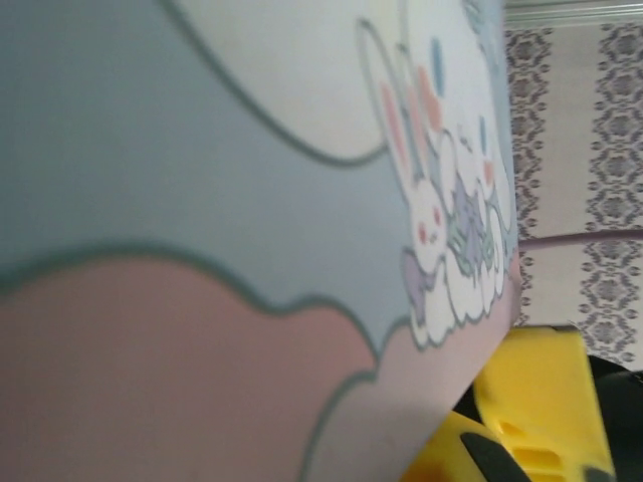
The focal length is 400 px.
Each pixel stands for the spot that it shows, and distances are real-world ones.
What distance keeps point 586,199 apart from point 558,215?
0.144ft

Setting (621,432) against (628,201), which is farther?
(628,201)

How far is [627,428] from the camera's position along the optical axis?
0.189 meters

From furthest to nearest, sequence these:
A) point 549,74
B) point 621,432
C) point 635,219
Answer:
point 549,74 → point 635,219 → point 621,432

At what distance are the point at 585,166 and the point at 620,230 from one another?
104mm

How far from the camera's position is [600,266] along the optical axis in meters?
0.562

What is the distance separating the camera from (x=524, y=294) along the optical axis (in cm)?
58.7

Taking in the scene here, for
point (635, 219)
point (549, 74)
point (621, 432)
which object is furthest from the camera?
point (549, 74)

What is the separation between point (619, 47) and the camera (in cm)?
57.3

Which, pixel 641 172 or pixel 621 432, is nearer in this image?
pixel 621 432

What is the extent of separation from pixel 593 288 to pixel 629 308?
0.051m

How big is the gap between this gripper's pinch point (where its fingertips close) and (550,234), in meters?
0.604

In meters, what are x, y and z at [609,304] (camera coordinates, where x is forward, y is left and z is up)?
(0.555, -0.418, -0.086)

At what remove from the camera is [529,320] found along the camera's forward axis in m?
0.582

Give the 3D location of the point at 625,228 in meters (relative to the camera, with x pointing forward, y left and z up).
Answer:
(0.556, -0.442, 0.023)

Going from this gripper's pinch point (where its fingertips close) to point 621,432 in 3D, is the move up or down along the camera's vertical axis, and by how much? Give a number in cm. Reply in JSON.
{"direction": "down", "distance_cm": 5.7}

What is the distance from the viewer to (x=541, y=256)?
0.585 meters

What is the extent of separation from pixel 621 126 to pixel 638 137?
2.7 centimetres

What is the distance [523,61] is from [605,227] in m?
0.281

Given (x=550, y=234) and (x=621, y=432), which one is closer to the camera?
(x=621, y=432)

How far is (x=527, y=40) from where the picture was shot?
2.002ft

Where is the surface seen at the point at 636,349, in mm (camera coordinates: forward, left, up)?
(542, -446, -147)

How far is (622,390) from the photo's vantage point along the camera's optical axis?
7.90 inches

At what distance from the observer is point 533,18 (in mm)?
599

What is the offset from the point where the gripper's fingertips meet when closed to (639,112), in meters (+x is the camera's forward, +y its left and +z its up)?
(0.467, -0.465, 0.223)

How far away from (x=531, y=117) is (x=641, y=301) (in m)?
0.305
